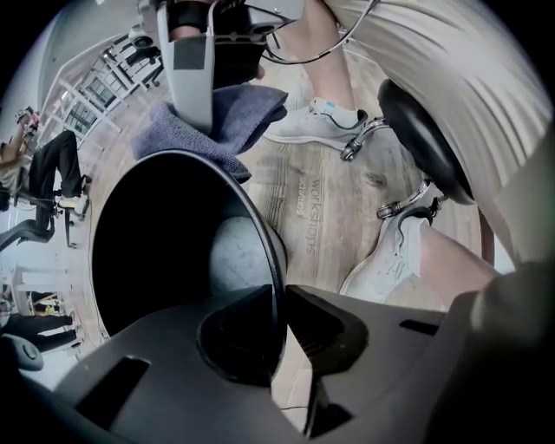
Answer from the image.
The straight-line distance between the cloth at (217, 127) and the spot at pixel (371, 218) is 14.6 inches.
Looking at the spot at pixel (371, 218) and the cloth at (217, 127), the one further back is the spot at pixel (371, 218).
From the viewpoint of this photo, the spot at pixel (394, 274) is 7.5 inches away.
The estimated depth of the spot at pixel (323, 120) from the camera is 10.5 inches.
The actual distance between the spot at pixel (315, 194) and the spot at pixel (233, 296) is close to 11.9 inches.
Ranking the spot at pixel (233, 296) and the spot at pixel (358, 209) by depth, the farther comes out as the spot at pixel (358, 209).
